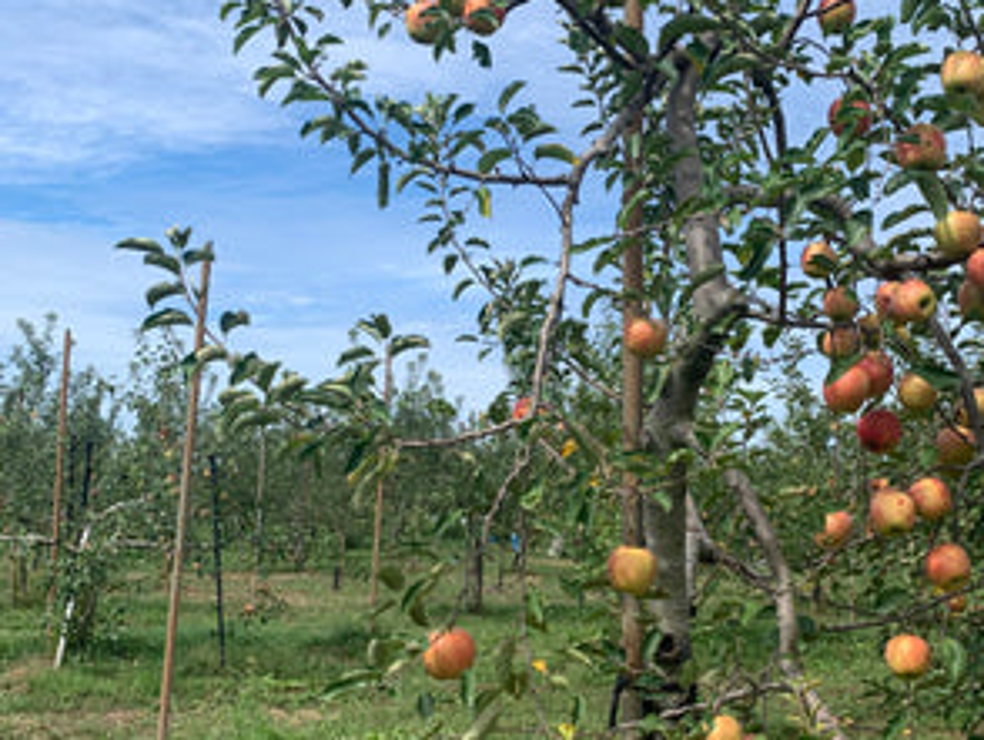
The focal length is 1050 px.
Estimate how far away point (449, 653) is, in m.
2.029
